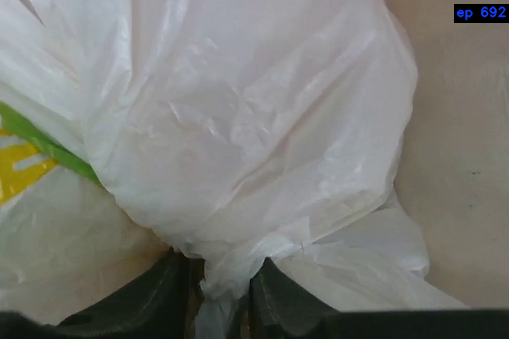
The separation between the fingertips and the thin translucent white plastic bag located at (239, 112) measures 5.7 centimeters.
